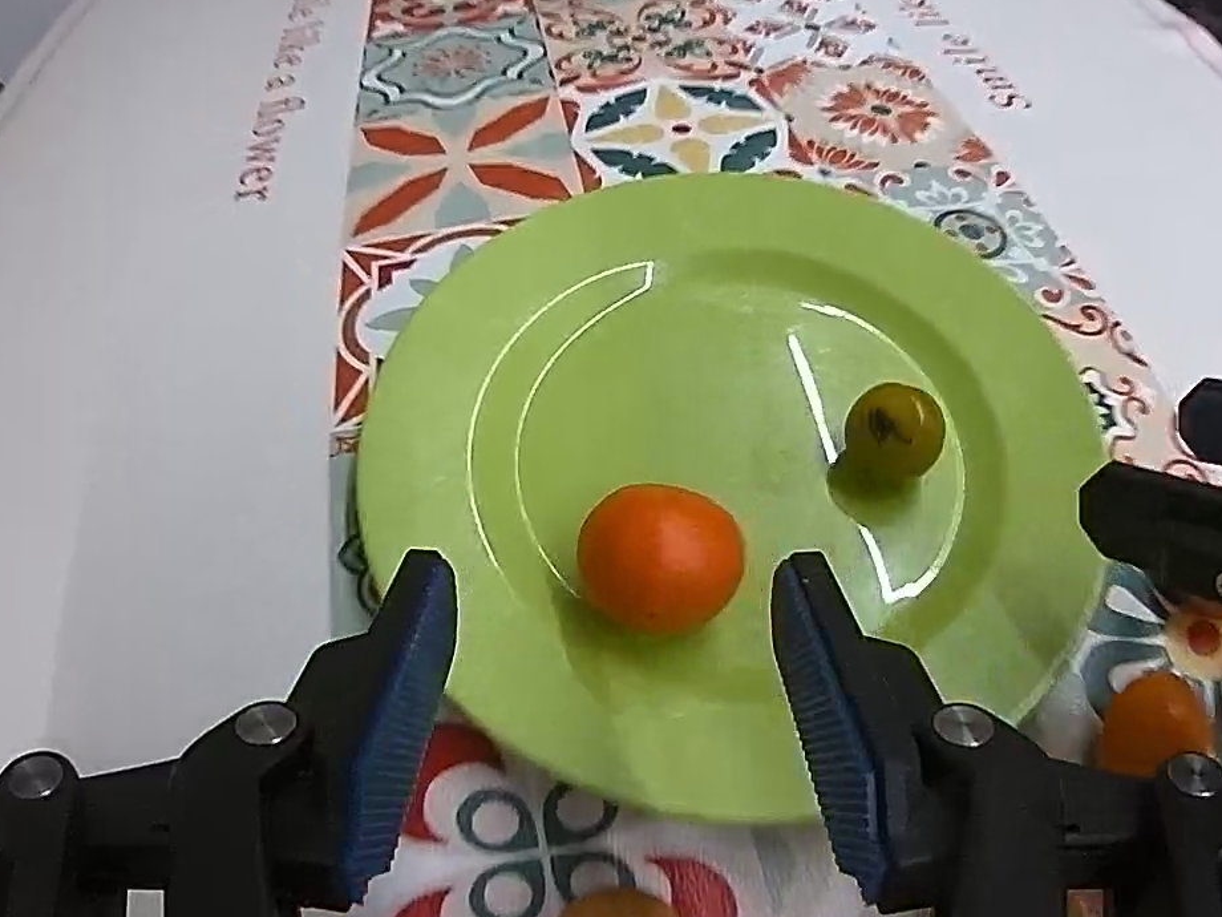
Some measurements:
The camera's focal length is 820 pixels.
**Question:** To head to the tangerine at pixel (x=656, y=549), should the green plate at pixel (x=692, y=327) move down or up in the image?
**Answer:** down

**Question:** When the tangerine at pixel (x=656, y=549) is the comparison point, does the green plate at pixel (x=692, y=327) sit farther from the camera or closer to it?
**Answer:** farther

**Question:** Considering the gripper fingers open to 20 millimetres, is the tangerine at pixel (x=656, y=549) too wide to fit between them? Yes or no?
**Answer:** yes

